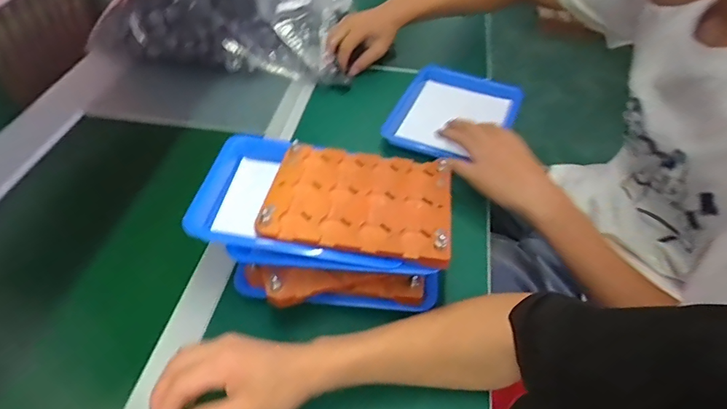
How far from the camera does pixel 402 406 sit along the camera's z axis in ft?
1.530

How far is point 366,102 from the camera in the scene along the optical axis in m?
0.939

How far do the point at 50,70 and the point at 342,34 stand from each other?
0.910m

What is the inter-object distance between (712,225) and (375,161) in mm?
363

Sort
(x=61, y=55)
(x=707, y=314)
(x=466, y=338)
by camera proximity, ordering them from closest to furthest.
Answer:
(x=707, y=314) → (x=466, y=338) → (x=61, y=55)

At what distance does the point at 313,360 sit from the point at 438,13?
1.004m

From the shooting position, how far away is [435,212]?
48.8 cm

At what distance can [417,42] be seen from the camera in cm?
105.3

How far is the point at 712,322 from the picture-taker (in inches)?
12.23

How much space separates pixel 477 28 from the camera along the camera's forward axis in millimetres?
935

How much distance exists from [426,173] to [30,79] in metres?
1.142

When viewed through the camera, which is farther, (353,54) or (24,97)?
(24,97)

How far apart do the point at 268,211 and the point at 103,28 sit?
600mm

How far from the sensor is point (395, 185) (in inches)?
20.42

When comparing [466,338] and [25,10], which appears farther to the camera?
[25,10]

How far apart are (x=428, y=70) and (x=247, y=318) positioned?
1.760ft

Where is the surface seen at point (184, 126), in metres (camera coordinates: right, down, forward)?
(-0.286, -0.124, 0.753)

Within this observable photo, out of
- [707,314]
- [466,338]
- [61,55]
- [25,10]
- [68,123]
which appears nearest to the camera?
[707,314]

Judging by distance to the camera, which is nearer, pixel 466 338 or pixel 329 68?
pixel 466 338

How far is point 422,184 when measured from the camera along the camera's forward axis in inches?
20.72

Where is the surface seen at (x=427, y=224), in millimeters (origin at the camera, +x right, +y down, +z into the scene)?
(64, 20, 473)

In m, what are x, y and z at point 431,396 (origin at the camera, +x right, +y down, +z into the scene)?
(0.067, 0.188, 0.461)

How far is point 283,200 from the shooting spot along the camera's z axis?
0.485 meters
